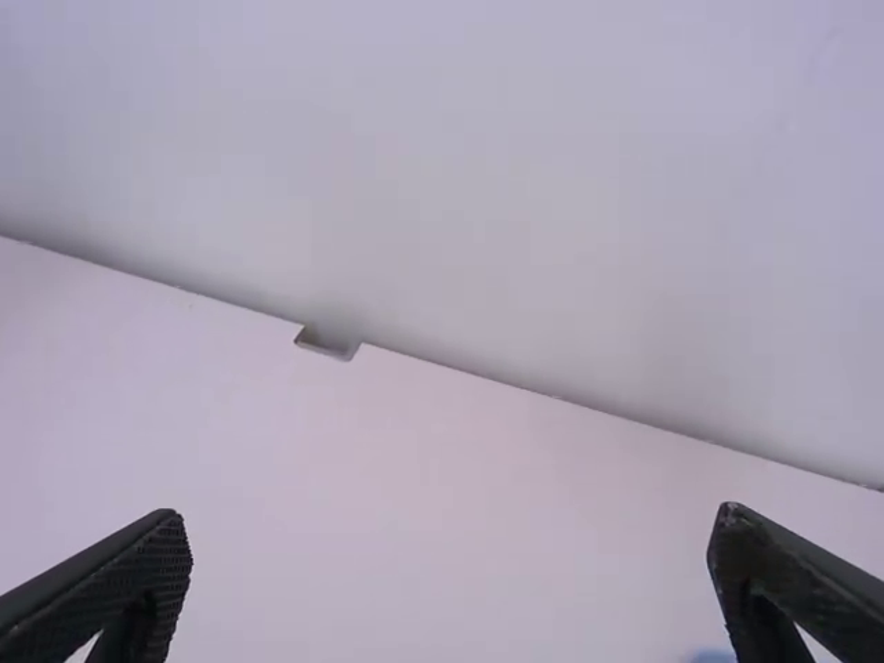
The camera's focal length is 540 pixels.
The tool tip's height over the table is thirty-one centimetres.
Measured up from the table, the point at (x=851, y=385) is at ten centimetres.
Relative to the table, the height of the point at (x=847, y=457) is two centimetres.
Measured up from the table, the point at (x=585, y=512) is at zero centimetres.
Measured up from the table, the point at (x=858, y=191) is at twenty-six centimetres.
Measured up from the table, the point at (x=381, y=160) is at twenty centimetres.
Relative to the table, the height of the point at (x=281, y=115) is twenty-one centimetres.
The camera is forty centimetres above the table.
